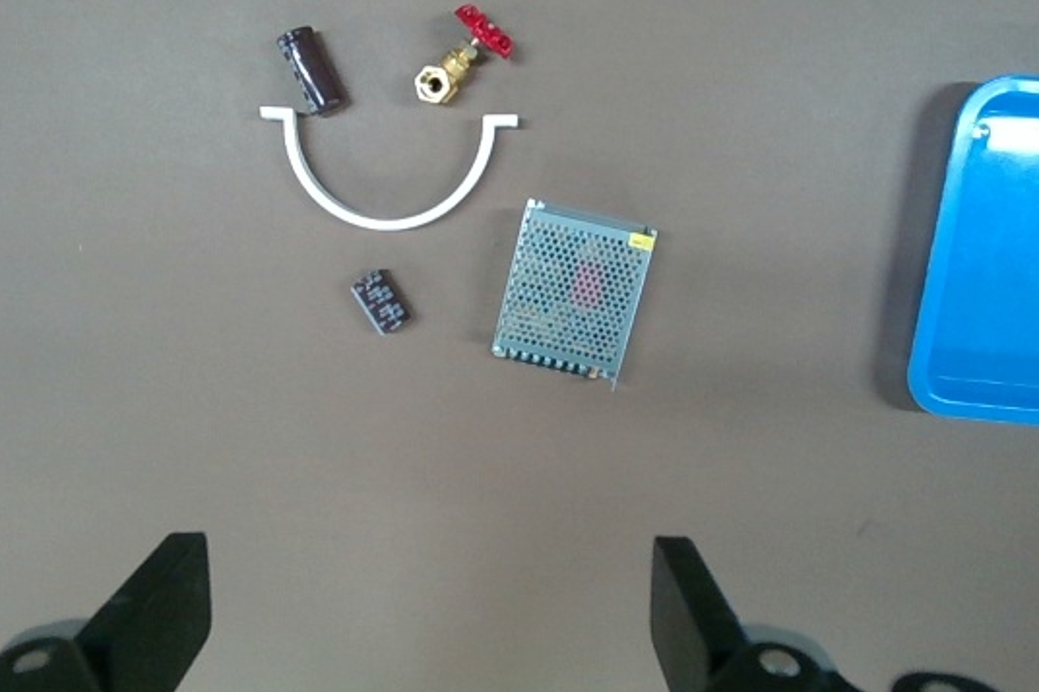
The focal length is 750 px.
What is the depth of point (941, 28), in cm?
57.0
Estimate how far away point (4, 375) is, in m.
0.64
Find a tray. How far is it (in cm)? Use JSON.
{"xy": [1008, 256], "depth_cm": 59.4}
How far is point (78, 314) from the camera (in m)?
0.63
